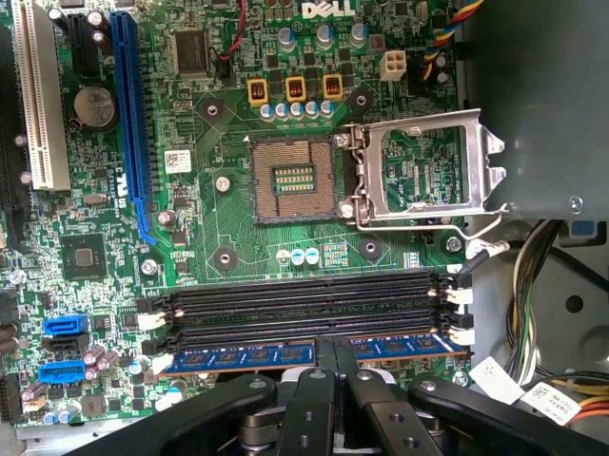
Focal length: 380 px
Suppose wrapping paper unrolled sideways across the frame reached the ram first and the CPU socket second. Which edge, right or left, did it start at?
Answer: right
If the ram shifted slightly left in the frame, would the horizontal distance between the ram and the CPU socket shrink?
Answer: yes
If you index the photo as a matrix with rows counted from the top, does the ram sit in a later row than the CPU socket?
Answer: yes
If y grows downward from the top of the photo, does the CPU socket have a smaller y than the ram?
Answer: yes
